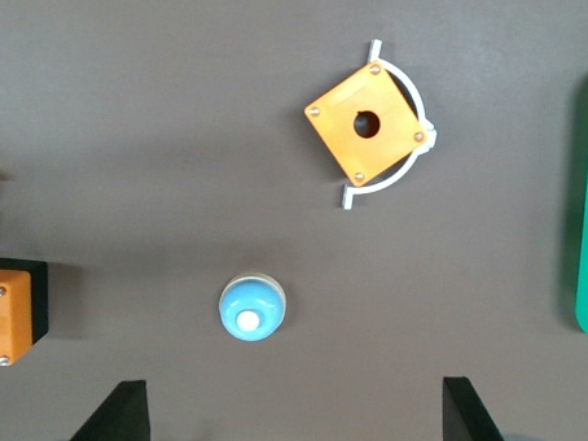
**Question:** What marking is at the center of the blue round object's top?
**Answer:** A white dot

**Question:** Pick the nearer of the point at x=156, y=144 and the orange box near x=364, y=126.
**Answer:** The orange box near x=364, y=126.

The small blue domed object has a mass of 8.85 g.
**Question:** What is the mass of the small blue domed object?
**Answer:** 8.85 g

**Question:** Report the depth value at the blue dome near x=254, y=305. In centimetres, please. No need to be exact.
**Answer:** 47 centimetres.

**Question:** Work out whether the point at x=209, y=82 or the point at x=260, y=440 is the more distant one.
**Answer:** The point at x=260, y=440.

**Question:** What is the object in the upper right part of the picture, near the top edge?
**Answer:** A yellow-orange square block with a curved white bracket

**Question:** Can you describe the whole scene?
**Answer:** A plain gray surface holds a few separate objects: a yellow-orange square piece with a white curved bracket, a small blue dome, and an orange and black block cut off at the left edge. Part of a green object shows at the right edge, and two dark gripper fingers appear along the bottom.

